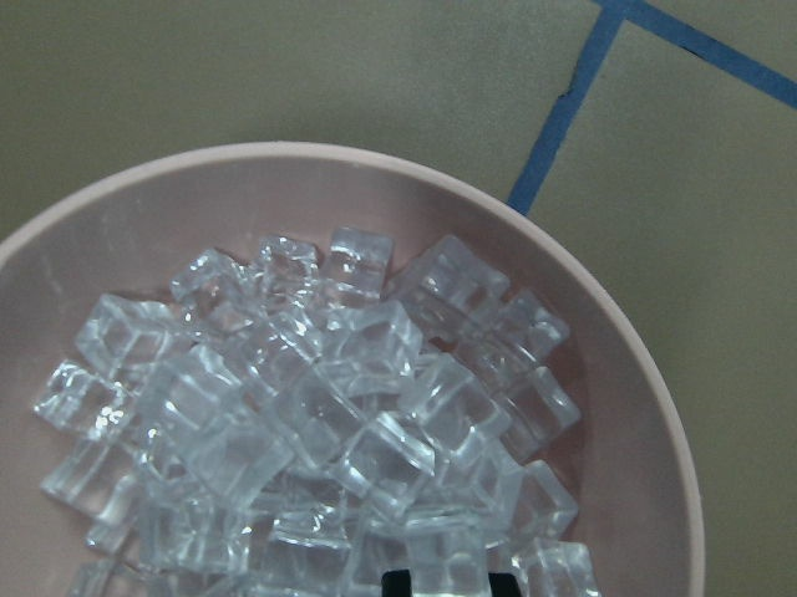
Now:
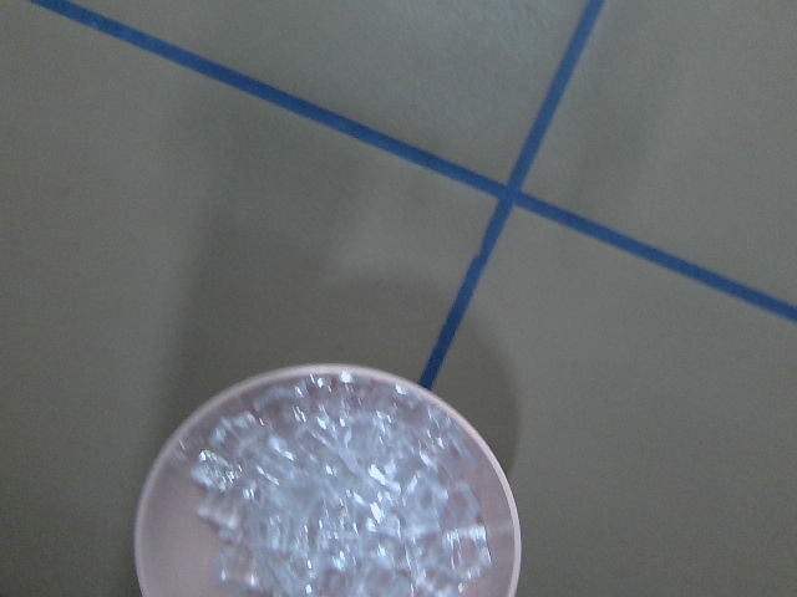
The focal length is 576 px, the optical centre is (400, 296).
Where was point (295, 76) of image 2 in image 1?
out of view
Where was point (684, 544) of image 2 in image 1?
out of view
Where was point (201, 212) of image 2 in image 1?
out of view
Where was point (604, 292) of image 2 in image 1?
[763, 170]
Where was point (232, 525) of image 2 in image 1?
[106, 509]
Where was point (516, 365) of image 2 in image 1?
[619, 276]
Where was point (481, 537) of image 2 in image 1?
[577, 557]
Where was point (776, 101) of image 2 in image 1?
out of view
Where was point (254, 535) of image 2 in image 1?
[146, 530]
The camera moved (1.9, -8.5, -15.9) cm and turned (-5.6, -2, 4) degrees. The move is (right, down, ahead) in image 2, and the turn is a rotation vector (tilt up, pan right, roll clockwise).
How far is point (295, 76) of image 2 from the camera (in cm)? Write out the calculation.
Same point in image 1: out of view, so can't triangulate
Estimated depth ~ 37.5 cm
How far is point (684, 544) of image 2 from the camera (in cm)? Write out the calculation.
Same point in image 1: out of view, so can't triangulate
Estimated depth ~ 40.5 cm
